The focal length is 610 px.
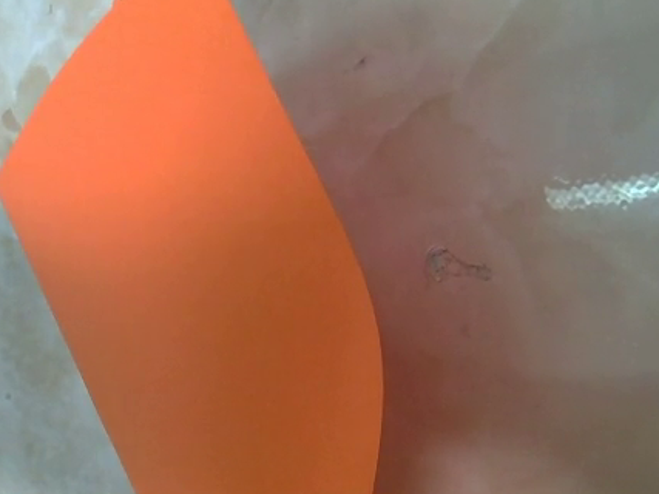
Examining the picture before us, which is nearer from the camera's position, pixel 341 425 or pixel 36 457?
pixel 341 425

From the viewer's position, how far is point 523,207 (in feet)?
0.340

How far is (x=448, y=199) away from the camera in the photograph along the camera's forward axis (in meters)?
0.113

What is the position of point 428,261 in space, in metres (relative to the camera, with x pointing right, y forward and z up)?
(0.019, 0.118, -0.003)

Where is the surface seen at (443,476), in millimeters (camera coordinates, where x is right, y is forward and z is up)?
(24, 122, -48)

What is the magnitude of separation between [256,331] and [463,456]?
5.0 cm

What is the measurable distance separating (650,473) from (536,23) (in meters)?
0.076

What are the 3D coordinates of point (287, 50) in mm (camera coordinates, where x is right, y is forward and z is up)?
(-9, 134, 42)

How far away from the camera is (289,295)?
0.101 metres

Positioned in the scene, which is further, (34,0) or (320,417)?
(34,0)

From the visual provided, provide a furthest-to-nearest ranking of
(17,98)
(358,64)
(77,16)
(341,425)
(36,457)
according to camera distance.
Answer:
(36,457) → (17,98) → (77,16) → (358,64) → (341,425)

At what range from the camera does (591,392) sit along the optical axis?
99 mm

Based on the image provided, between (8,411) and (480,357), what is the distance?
236 millimetres

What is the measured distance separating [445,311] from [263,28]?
74 millimetres

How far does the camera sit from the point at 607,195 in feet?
0.310

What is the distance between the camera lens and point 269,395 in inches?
4.10

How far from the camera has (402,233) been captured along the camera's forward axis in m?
0.121

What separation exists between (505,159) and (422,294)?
3.1 cm

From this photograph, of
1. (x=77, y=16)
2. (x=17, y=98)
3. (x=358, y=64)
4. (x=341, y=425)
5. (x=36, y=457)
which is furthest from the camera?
(x=36, y=457)

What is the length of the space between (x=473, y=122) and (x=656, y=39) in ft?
0.103

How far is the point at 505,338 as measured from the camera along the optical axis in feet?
0.357

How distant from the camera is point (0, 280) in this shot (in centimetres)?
25.0
